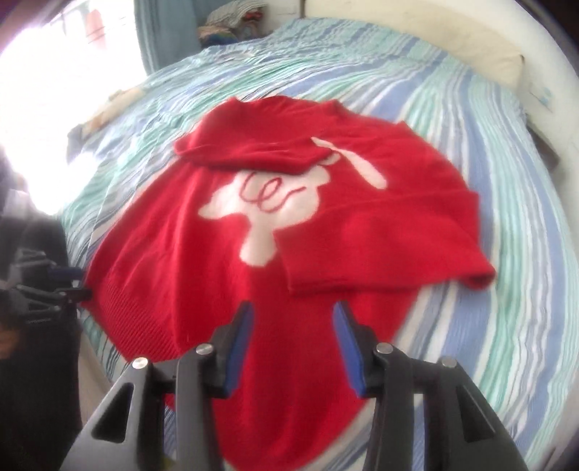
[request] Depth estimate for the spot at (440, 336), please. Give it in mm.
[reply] ~159 mm
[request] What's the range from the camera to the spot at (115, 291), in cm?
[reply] ~18.3 cm
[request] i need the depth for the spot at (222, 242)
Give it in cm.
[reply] ~20.1 cm
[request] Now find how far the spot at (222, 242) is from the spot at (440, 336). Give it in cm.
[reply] ~22.2 cm
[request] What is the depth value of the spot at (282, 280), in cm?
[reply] ~17.9 cm
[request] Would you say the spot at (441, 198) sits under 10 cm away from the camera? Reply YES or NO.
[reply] NO
